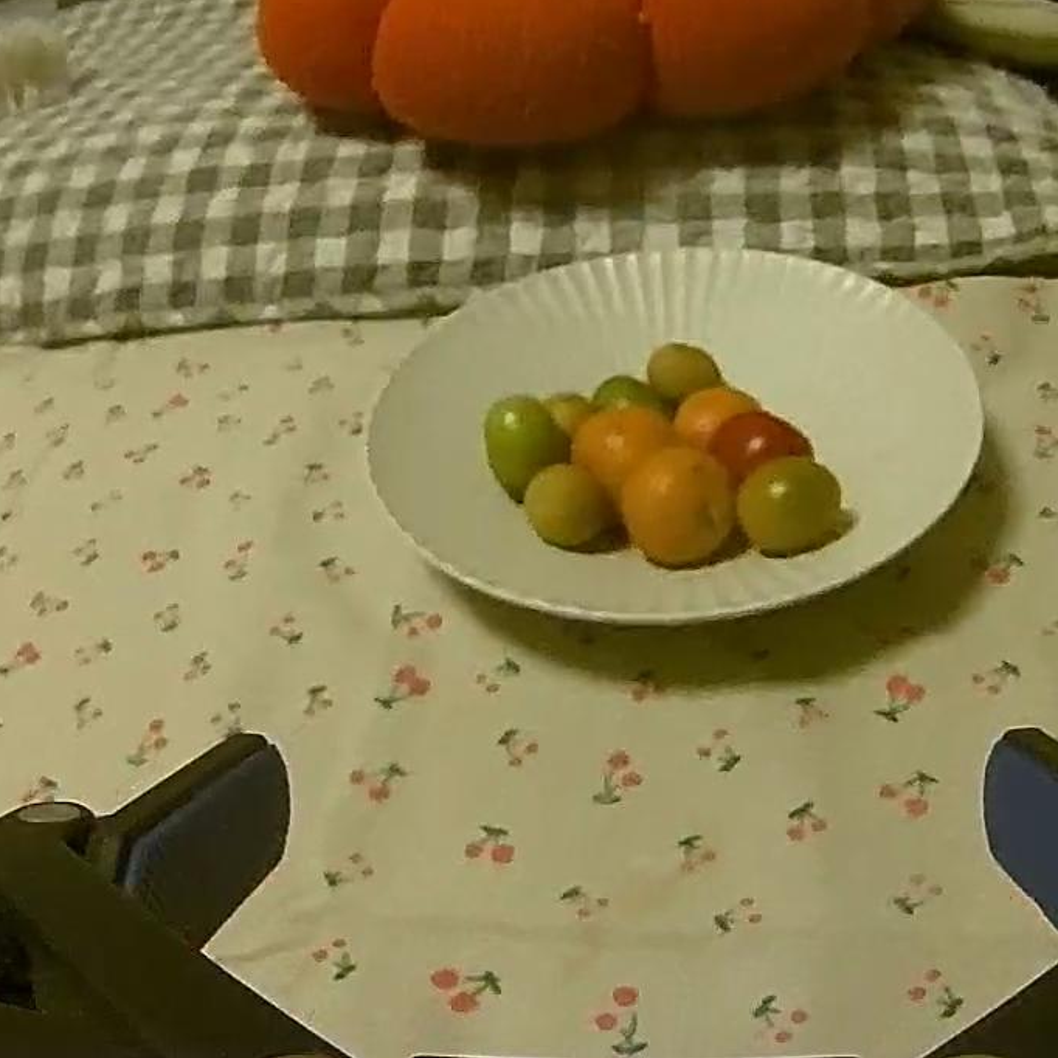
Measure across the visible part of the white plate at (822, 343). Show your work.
Actual span: about 20.9 cm
Opposite edges: (369, 436), (981, 436)
Apparent span = 981 - 369 = 612 px
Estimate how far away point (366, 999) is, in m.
0.271
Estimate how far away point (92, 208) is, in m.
0.550
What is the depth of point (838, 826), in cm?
30.2
